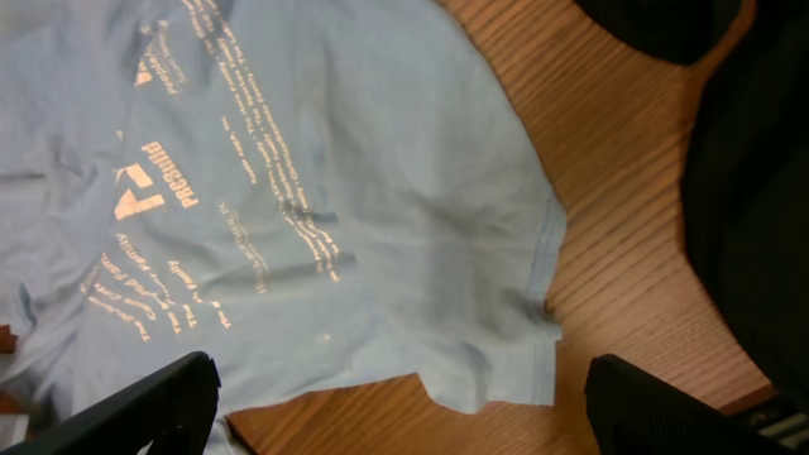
To reach the grey garment @ column 276, row 195, which way would the black garment @ column 673, row 29 need to slide across the image, right or left?
Options: left | right

left

I need the gripper to get closer to the black garment @ column 673, row 29. In the image, should it go down or up?
Options: up | down

up

From the grey garment @ column 276, row 195, is the black garment @ column 673, row 29 down or up in the frame?
Options: up | down

up

